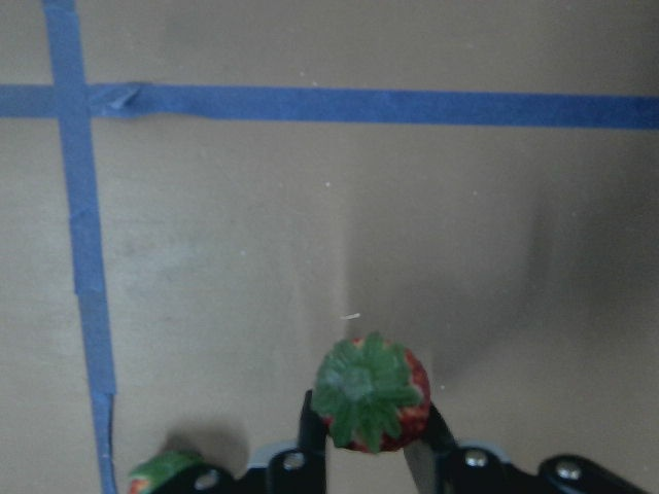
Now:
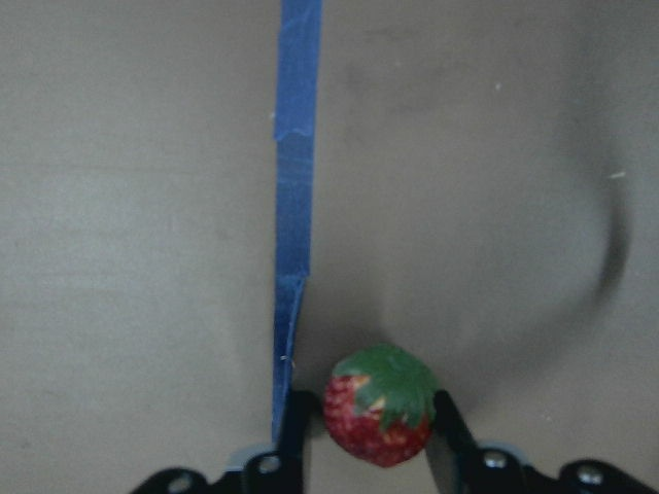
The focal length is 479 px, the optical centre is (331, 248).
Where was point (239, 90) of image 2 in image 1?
[45, 260]
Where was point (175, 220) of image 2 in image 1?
[9, 352]
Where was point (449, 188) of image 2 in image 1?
[216, 327]
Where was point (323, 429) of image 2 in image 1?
out of view
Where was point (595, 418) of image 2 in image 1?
out of view
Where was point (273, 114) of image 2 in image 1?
[72, 276]
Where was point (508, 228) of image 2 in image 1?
[269, 357]
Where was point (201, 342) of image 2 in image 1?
[39, 441]
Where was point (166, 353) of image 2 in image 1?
[13, 450]
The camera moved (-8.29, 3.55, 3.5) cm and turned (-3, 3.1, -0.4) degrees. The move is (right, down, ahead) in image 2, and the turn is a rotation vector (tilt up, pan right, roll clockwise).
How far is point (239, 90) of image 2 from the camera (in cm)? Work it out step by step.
Match in image 1: (45, 260)
Lens distortion: small
With the camera's turn undone = (45, 260) rotated by (3, -3.1, 0.4) degrees = (9, 233)
Disparity in x = 9 - 239 = -230 px
Pixels from centre = 9 - 331 = -322 px
Depth = (focal length * move right - pixels from centre * move ahead) / disparity = (479 * (-8.29) - (-322) * 3.5) / (-230) = (-3970.91 - (-1127)) / (-230) = -2843.91 / (-230) = 12.4 cm
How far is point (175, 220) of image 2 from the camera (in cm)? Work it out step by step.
Match in image 1: (9, 352)
Lens distortion: small
With the camera's turn undone = (9, 352) rotated by (3, -3.1, 0.4) degrees = (-27, 327)
Disparity in x = -27 - 175 = -202 px
Pixels from centre = -27 - 331 = -358 px
Depth = (focal length * move right - pixels from centre * move ahead) / disparity = (479 * (-8.29) - (-358) * 3.5) / (-202) = (-3970.91 - (-1253)) / (-202) = -2717.91 / (-202) = 13.5 cm
